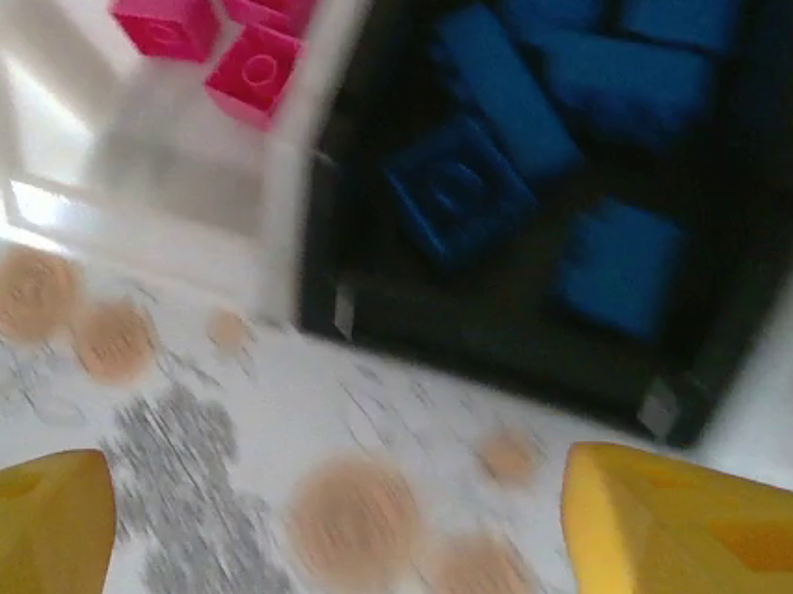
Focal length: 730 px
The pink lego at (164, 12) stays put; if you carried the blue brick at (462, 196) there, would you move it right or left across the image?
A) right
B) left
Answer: B
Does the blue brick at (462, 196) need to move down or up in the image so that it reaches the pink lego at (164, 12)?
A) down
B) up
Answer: B
